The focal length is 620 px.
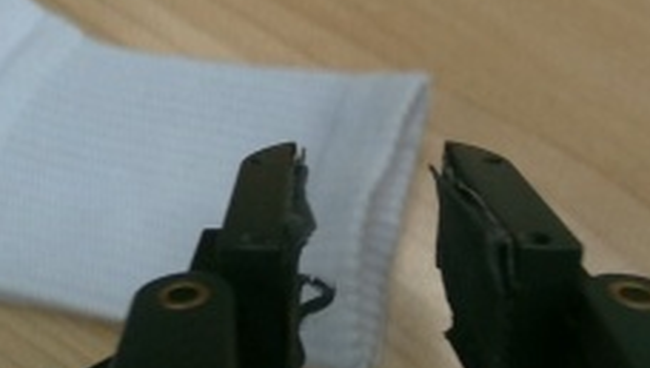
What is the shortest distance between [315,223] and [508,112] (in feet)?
0.210

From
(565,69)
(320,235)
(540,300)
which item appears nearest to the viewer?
(540,300)

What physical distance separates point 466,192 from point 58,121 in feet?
0.392

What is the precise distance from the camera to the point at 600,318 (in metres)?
0.068

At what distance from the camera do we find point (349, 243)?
0.140m

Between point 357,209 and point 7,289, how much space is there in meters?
0.086

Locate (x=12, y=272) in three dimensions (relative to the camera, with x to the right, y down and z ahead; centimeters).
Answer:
(-7.5, 2.1, 14.9)

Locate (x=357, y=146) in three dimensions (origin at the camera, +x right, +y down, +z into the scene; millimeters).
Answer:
(8, -9, 152)

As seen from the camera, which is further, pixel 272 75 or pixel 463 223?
pixel 272 75

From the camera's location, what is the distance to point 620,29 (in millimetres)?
169

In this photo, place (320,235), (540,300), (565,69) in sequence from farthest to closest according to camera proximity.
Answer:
(565,69)
(320,235)
(540,300)

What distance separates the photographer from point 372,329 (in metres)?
0.136

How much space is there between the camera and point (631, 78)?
0.537 feet

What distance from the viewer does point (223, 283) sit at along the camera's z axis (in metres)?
0.073

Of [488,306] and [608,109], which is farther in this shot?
[608,109]

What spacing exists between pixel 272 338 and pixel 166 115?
102 mm

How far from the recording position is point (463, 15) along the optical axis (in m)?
0.176

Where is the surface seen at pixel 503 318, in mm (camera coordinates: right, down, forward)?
(22, 16, 77)

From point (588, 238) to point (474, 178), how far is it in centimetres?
7.4

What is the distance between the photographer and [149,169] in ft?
0.524

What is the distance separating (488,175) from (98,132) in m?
0.112

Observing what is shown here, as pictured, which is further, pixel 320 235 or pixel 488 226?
pixel 320 235

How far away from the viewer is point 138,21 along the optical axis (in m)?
0.185
